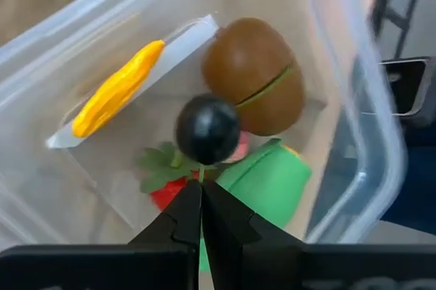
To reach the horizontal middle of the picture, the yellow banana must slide right.
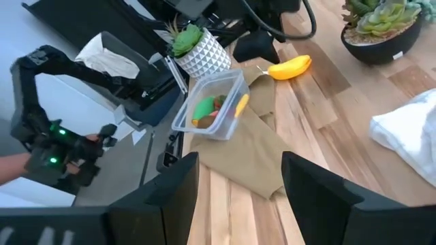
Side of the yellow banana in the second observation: right.
